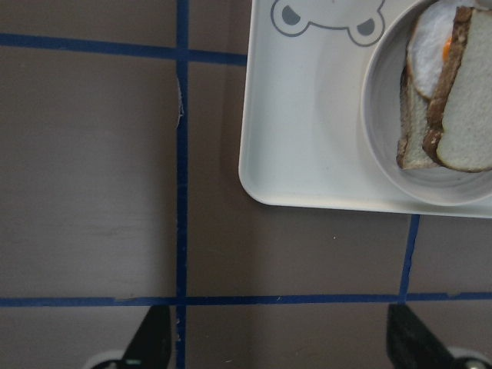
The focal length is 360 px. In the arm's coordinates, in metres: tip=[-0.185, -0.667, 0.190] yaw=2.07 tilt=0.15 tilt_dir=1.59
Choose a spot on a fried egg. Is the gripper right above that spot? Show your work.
Fried egg: at (428, 48)
Going straight down, the gripper lands at: (235, 209)
Error right in the image ≈ 0.169 m
Error up in the image ≈ 0.145 m
Image right, in the arm's axes = (cos(yaw), sin(yaw)) = (cos(2.07), sin(2.07)) = (-0.479, 0.878)
Image up, in the arm's axes = (-sin(yaw), cos(yaw)) = (-0.878, -0.479)
Move = error right * image right + error up * image up = 0.169 * (-0.479, 0.878) + 0.145 * (-0.878, -0.479) = (-0.208, 0.079) m
Target = tip + move = (-0.185, -0.667) + (-0.208, 0.079) = (-0.393, -0.588) m
Length of the move = sqrt((-0.208)^2 + 0.079^2) = 0.222 m
Lined up (within 0.02 m)? 0.222 >= 0.02, so no
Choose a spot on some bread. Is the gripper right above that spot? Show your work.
Bread: at (470, 101)
Going straight down, the gripper lands at: (235, 209)
Error right in the image ≈ 0.200 m
Error up in the image ≈ 0.098 m
Image right, in the arm's axes = (cos(yaw), sin(yaw)) = (cos(2.07), sin(2.07)) = (-0.479, 0.878)
Image up, in the arm's axes = (-sin(yaw), cos(yaw)) = (-0.878, -0.479)
Move = error right * image right + error up * image up = 0.200 * (-0.479, 0.878) + 0.098 * (-0.878, -0.479) = (-0.182, 0.129) m
Target = tip + move = (-0.185, -0.667) + (-0.182, 0.129) = (-0.367, -0.538) m
Length of the move = sqrt((-0.182)^2 + 0.129^2) = 0.223 m
Lined up (within 0.02 m)? 0.223 >= 0.02, so no
